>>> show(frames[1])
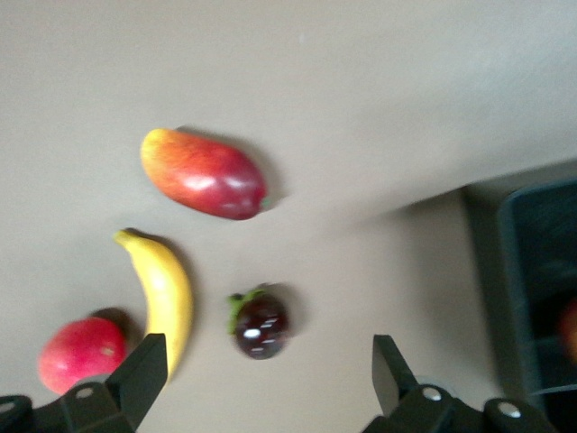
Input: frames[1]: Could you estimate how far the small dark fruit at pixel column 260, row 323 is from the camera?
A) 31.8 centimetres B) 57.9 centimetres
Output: A) 31.8 centimetres
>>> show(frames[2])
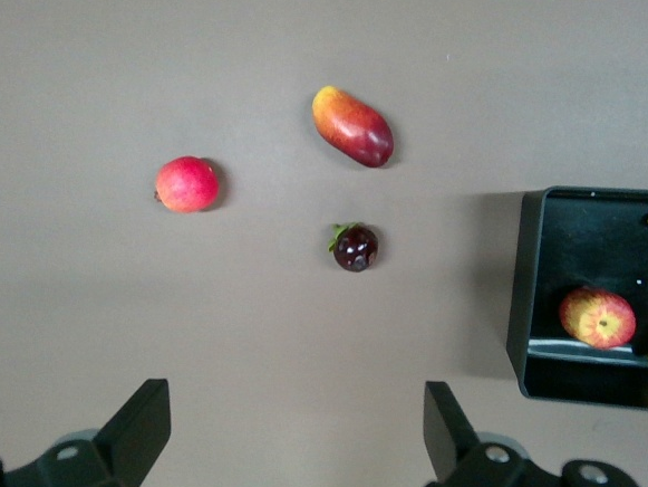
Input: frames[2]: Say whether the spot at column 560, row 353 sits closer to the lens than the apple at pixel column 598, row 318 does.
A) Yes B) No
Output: B) No
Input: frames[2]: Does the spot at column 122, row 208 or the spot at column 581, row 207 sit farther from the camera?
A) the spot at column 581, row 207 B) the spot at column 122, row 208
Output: B) the spot at column 122, row 208
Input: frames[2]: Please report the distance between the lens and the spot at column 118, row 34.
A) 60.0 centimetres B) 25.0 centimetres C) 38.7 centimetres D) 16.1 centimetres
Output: A) 60.0 centimetres
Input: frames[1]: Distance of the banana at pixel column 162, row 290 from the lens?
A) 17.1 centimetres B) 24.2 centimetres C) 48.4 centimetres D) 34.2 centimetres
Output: D) 34.2 centimetres
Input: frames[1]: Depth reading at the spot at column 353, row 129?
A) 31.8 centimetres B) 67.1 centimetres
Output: A) 31.8 centimetres
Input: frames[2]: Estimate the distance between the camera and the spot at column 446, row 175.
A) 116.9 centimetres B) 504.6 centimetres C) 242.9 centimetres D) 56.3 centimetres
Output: D) 56.3 centimetres
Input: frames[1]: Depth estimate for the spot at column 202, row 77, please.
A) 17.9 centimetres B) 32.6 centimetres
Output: B) 32.6 centimetres
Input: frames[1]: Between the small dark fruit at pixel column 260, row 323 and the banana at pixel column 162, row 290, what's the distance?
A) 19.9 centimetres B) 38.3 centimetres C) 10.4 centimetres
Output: C) 10.4 centimetres
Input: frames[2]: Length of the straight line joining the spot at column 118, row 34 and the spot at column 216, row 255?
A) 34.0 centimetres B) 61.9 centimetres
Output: A) 34.0 centimetres
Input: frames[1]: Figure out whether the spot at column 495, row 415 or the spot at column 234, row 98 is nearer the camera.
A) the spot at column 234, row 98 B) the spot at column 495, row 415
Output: B) the spot at column 495, row 415
